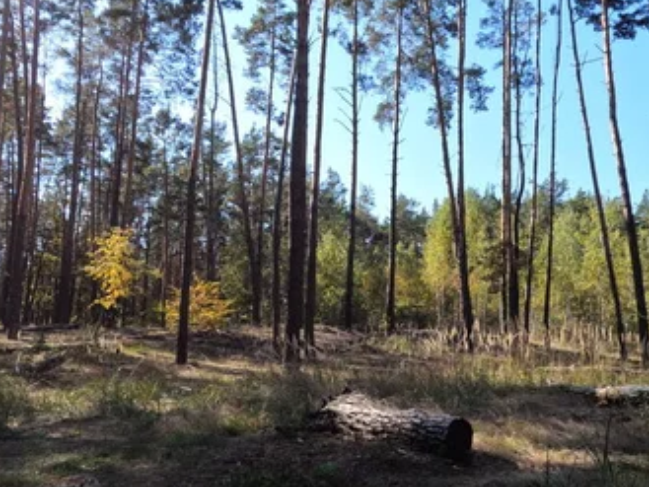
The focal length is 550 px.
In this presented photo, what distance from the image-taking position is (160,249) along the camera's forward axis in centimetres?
3867

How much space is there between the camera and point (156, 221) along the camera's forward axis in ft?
110

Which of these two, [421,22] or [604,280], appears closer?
[421,22]

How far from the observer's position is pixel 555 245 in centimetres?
2758

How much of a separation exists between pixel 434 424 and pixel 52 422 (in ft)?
13.7

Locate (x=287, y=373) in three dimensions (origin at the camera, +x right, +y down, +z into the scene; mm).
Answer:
(-492, 1908, 8083)

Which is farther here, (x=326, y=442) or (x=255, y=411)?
(x=255, y=411)

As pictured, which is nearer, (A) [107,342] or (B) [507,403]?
(B) [507,403]

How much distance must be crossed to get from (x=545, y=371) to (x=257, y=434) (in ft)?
15.3

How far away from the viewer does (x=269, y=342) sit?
13.8 metres

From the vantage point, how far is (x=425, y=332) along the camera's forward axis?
13.6 metres

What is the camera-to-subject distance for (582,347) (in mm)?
8622

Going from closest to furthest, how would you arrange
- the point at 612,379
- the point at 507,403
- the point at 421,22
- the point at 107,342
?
1. the point at 507,403
2. the point at 612,379
3. the point at 107,342
4. the point at 421,22

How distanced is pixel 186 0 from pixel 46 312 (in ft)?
86.9

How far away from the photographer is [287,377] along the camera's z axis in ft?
25.3

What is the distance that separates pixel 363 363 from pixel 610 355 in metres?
5.14

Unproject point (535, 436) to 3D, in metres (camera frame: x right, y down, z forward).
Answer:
(1.86, 1.70, 4.54)

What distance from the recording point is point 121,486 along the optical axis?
3.81 metres

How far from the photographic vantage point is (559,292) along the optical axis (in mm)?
26862

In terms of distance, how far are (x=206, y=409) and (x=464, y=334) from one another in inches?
194

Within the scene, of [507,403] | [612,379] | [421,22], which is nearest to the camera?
[507,403]

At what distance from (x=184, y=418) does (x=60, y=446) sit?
113cm

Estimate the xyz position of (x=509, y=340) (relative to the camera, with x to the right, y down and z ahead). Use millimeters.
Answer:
(3115, 1626, 8769)
